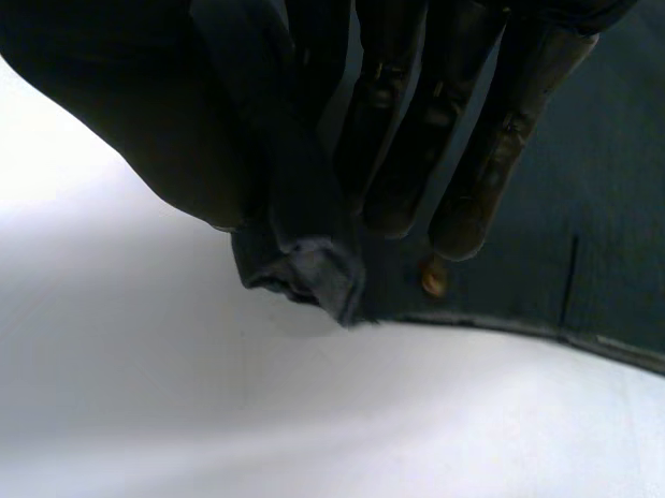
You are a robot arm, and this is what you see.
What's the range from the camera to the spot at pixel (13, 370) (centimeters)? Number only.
21.1
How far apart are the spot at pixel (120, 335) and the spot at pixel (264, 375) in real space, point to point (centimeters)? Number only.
7.9
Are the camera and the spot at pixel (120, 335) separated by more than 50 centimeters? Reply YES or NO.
NO
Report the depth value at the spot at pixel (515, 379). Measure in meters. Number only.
0.244
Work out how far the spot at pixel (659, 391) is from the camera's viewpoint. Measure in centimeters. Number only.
27.6
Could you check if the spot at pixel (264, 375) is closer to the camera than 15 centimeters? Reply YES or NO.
NO
